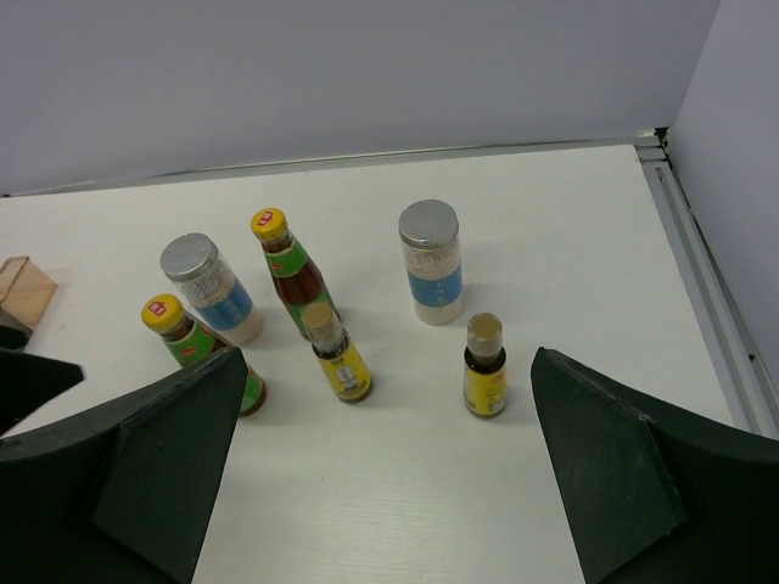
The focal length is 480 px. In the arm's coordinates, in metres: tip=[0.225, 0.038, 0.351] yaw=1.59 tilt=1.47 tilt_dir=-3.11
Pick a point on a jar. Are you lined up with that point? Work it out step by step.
Jar: at (429, 225)
Going straight down, the gripper lands at: (451, 535)
Offset right in the picture: about 0.006 m (as if seen from straight overhead; perspective puts the point's pixel left of the landing spot)
Offset up in the picture: about 0.247 m
Picture right, in the arm's axes = (cos(yaw), sin(yaw)) = (cos(1.59), sin(1.59)) = (-0.019, 1.000)
Picture up, in the arm's axes = (-sin(yaw), cos(yaw)) = (-1.000, -0.019)
Move = offset right * picture right + offset up * picture up = 0.006 * (-0.019, 1.000) + 0.247 * (-1.000, -0.019) = (-0.247, 0.001) m
New position = tip + move = (0.225, 0.038) + (-0.247, 0.001) = (-0.022, 0.039) m
Distance to move = sqrt((-0.247)^2 + 0.001^2) = 0.247 m
Lined up (within 0.02 m)? 0.247 >= 0.02, so no
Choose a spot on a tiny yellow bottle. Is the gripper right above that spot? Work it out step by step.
Tiny yellow bottle: at (347, 374)
Going straight down, the gripper lands at: (451, 535)
Offset right in the picture: about -0.087 m
Offset up in the picture: about 0.137 m
Picture right, in the arm's axes = (cos(yaw), sin(yaw)) = (cos(1.59), sin(1.59)) = (-0.019, 1.000)
Picture up, in the arm's axes = (-sin(yaw), cos(yaw)) = (-1.000, -0.019)
Move = offset right * picture right + offset up * picture up = -0.087 * (-0.019, 1.000) + 0.137 * (-1.000, -0.019) = (-0.135, -0.090) m
New position = tip + move = (0.225, 0.038) + (-0.135, -0.090) = (0.090, -0.052) m
Distance to move = sqrt((-0.135)^2 + (-0.090)^2) = 0.162 m
Lined up (within 0.02 m)? 0.162 >= 0.02, so no
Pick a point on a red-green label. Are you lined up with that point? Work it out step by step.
Red-green label: at (287, 262)
Going straight down, the gripper lands at: (451, 535)
Offset right in the picture: about -0.134 m
Offset up in the picture: about 0.225 m
Picture right, in the arm's axes = (cos(yaw), sin(yaw)) = (cos(1.59), sin(1.59)) = (-0.019, 1.000)
Picture up, in the arm's axes = (-sin(yaw), cos(yaw)) = (-1.000, -0.019)
Move = offset right * picture right + offset up * picture up = -0.134 * (-0.019, 1.000) + 0.225 * (-1.000, -0.019) = (-0.222, -0.138) m
New position = tip + move = (0.225, 0.038) + (-0.222, -0.138) = (0.003, -0.100) m
Distance to move = sqrt((-0.222)^2 + (-0.138)^2) = 0.261 m
Lined up (within 0.02 m)? 0.261 >= 0.02, so no
